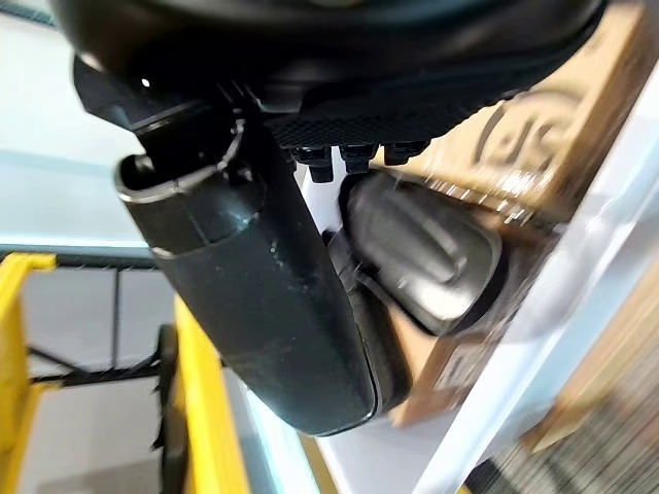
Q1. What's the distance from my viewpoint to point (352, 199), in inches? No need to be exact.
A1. 19 inches

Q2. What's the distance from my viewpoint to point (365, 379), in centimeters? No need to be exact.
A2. 9 centimeters

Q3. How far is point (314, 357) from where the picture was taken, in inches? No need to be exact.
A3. 3 inches

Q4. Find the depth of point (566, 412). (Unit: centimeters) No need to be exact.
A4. 43 centimeters

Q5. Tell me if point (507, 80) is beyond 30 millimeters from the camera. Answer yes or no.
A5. yes

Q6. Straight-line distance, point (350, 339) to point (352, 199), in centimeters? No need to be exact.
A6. 43 centimeters

